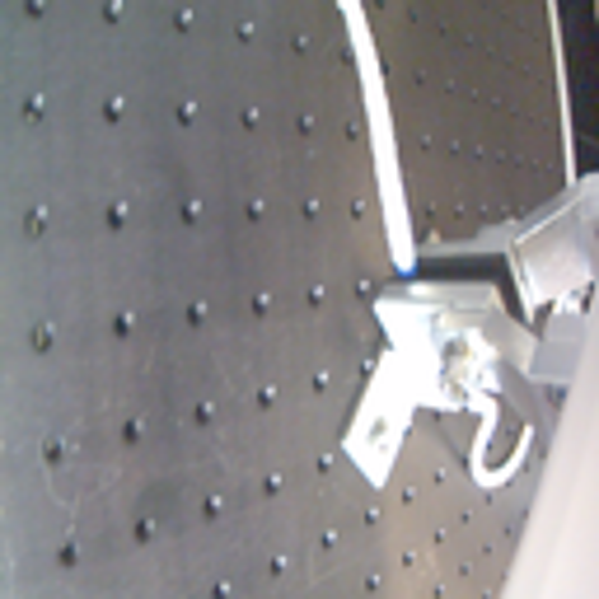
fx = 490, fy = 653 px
In the depth comparison of the point at [114, 563] and the point at [521, 100], the closer one is the point at [114, 563].
The distance separating the point at [114, 563] and the point at [67, 264] is roughly seven centimetres.
The distance between the lens and the point at [306, 226] is eighteen centimetres.
The distance from the camera to the point at [386, 67] is twenty-one centimetres.
Between the point at [67, 264] and the point at [184, 446], the more distant from the lens is the point at [184, 446].
Seen from the camera, the point at [166, 138] lies at a depth of fifteen centimetres.
Between the point at [184, 446] and the point at [306, 226], the distance is seven centimetres.
